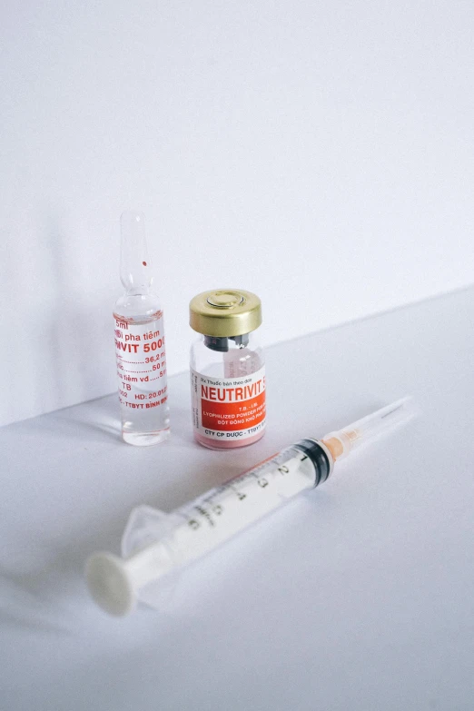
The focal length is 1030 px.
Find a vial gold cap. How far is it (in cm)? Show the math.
Position in the image: (225, 312)
Edges: (189, 314), (261, 311)
Apparent span = √((261 − 189)² + (314 − 311)²) = 72 px
Actual span ≈ 2.1 cm
Depth = focal length × actual span ÷ apparent span = 1030 × 2.1 ÷ 72 = 30.0 cm
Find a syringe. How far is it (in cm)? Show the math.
Position in the image: (227, 512)
Edges: (91, 591), (409, 400)
Apparent span = √((409 − 91)² + (591 − 400)²) = 371 px
Actual span ≈ 9.8 cm
Depth = focal length × actual span ÷ apparent span = 1030 × 9.8 ÷ 371 = 27.2 cm
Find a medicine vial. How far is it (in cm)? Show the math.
Position in the image: (139, 342)
Edges: (130, 212), (146, 444)
Apparent span = √((146 − 130)² + (444 − 212)²) = 233 px
Actual span ≈ 7.1 cm
Depth = focal length × actual span ÷ apparent span = 1030 × 7.1 ÷ 233 = 31.4 cm
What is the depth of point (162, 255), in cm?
34.4
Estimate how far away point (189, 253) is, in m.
0.350
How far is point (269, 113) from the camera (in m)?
0.348
